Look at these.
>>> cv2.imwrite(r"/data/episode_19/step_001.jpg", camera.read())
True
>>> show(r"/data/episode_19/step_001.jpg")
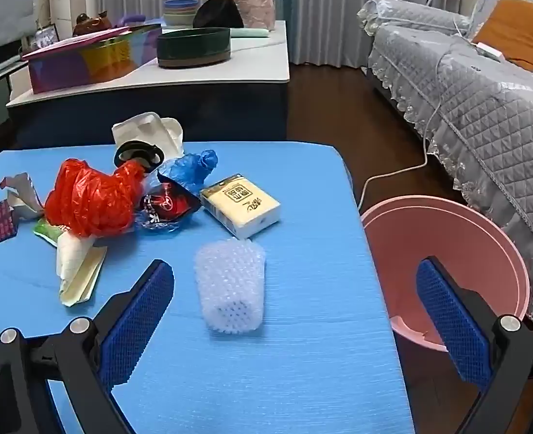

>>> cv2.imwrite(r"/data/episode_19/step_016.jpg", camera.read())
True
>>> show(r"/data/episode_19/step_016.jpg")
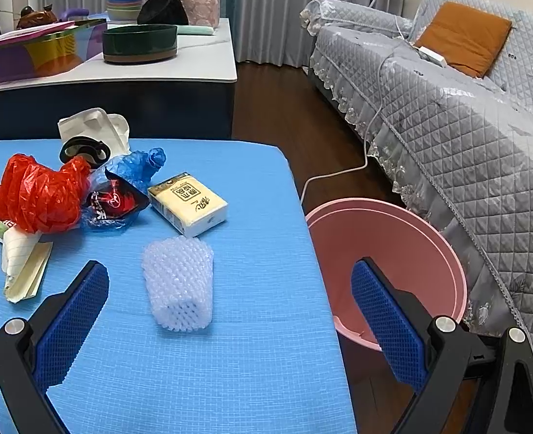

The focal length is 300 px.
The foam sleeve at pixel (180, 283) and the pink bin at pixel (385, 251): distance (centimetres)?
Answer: The distance separating the foam sleeve at pixel (180, 283) and the pink bin at pixel (385, 251) is roughly 36.5cm.
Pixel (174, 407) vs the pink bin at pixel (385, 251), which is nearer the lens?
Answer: Of pixel (174, 407) and the pink bin at pixel (385, 251), the camera is closer to pixel (174, 407).
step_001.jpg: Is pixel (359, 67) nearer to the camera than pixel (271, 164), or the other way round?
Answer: Between pixel (271, 164) and pixel (359, 67), the one closer to the camera is pixel (271, 164).
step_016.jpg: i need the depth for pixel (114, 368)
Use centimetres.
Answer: Looking through the camera, pixel (114, 368) is about 18.3cm away.
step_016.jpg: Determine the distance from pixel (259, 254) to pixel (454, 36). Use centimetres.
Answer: The distance separating pixel (259, 254) and pixel (454, 36) is roughly 149.1cm.
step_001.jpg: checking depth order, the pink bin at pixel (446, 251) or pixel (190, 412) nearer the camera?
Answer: Checking the pink bin at pixel (446, 251) against pixel (190, 412), the one with less depth is pixel (190, 412).
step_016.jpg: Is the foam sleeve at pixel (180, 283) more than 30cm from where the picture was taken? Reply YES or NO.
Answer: NO
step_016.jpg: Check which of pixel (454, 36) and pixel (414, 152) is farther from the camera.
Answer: Comparing pixel (414, 152) and pixel (454, 36), the more distant object is pixel (454, 36).
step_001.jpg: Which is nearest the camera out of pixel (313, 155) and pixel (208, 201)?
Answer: Between pixel (313, 155) and pixel (208, 201), the one more in the foreground is pixel (208, 201).
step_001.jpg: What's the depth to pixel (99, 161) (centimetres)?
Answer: The camera is separated from pixel (99, 161) by 41.8cm.
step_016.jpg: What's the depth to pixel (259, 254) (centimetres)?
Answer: Pixel (259, 254) is at a depth of 29.3cm.
